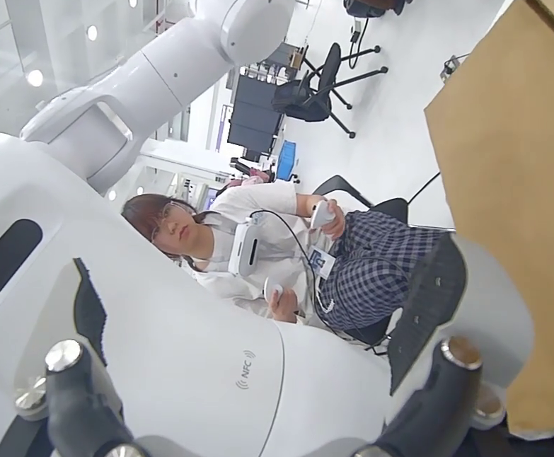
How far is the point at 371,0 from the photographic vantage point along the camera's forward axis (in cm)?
219.5

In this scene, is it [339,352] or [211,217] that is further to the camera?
[211,217]

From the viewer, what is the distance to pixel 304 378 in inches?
13.44

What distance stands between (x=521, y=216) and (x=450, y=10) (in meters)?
2.125

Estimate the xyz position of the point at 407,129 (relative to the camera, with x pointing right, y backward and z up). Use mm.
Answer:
(749, -2021, 579)

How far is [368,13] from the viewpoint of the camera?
259.1cm

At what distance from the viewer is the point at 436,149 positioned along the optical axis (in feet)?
1.044

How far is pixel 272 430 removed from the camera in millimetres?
302

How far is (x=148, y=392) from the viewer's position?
10.70 inches

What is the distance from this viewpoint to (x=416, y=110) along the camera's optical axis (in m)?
1.963

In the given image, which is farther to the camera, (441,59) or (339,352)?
(441,59)

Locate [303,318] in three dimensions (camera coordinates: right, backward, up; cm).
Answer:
(7.2, -106.0, -28.8)

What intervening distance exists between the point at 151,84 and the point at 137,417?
15.11 inches

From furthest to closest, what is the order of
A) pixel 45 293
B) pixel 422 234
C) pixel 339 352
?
pixel 422 234 → pixel 339 352 → pixel 45 293

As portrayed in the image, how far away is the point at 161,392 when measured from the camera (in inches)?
10.91

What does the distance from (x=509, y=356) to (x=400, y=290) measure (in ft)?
2.332

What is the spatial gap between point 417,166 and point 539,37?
66.51 inches

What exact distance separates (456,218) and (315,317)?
836mm

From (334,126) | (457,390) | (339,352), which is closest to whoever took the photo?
(457,390)

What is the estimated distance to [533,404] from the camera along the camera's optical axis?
0.552 ft

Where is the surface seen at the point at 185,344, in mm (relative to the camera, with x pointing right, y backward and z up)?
(-88, -305, -109)

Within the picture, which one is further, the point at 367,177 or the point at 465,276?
the point at 367,177

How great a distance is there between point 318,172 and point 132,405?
3.473 meters
